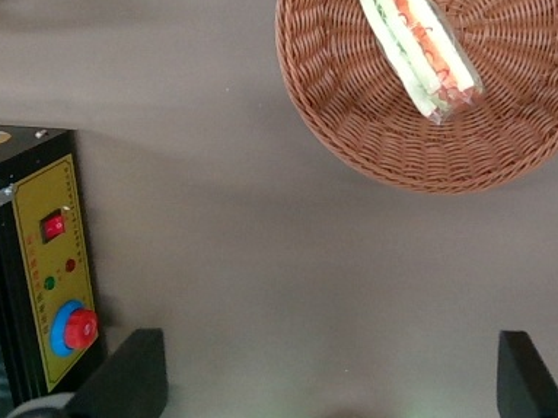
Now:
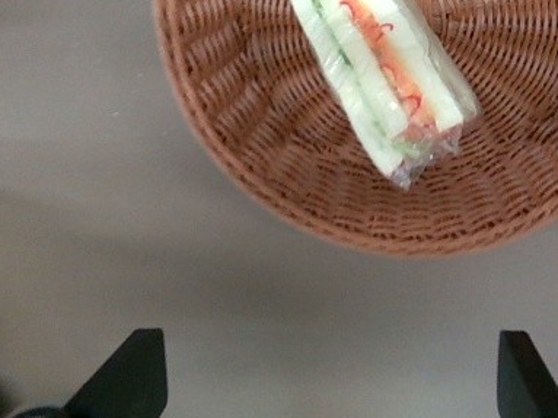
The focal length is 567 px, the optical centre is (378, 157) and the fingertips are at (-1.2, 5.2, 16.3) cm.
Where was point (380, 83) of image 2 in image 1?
[423, 62]
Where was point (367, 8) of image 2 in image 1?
[416, 17]
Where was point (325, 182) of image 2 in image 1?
[374, 141]
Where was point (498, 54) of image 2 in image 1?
[498, 56]
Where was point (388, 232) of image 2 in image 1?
[417, 175]
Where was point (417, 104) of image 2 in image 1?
[446, 74]
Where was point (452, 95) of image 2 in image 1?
[468, 71]
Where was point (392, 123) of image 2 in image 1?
[431, 84]
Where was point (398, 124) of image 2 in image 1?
[435, 85]
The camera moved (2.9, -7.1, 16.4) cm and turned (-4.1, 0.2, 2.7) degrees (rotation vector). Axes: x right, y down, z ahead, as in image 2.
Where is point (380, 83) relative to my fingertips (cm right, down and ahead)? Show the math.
Same point in image 1: (423, 62)
Lens distortion: small
With the camera's turn undone = (423, 62) rotated by (4.1, -0.2, -2.7) degrees = (416, 18)
Shift in y = 18 - 83 = -65 px
Pixels from centre = 18 - 157 = -139 px
Depth = (focal length * move down - pixels from centre * move ahead) / shift = (567 * (-7.1) - (-139) * 16.4) / (-65) = (-4025.7 - (-2279.6)) / (-65) = -1746.1 / (-65) = 26.9 cm
Right of the camera = (x - centre x) * depth / focal length = (380 - 378) * 26.9 / 567 = 0.1 cm
Down from the camera = (y - centre y) * depth / focal length = (83 - 157) * 26.9 / 567 = -3.5 cm
Offset = (right, down, depth) - fingertips = (0.1, -3.5, 26.9) - (-1.2, 5.2, 16.3) = (1.3, -8.7, 10.6) cm
Between the fingers? no
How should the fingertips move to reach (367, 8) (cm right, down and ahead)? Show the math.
Same point in image 1: (416, 17)
Lens distortion: small
With the camera's turn undone = (416, 17) rotated by (4.1, -0.2, -2.7) degrees = (407, -28)
Shift in x = 407 - 367 = 40 px
Pixels from centre = 407 - 378 = 29 px
Depth = (focal length * move right - pixels from centre * move ahead) / shift = (567 * 2.9 - 29 * 16.4) / 40 = (1644.3 - 475.6) / 40 = 1168.7 / 40 = 29.2 cm
Right of the camera = (x - centre x) * depth / focal length = (367 - 378) * 29.2 / 567 = -0.6 cm
Down from the camera = (y - centre y) * depth / focal length = (8 - 157) * 29.2 / 567 = -7.7 cm
Offset = (right, down, depth) - fingertips = (-0.6, -7.7, 29.2) - (-1.2, 5.2, 16.3) = (0.6, -12.9, 12.9) cm
Between the fingers? no
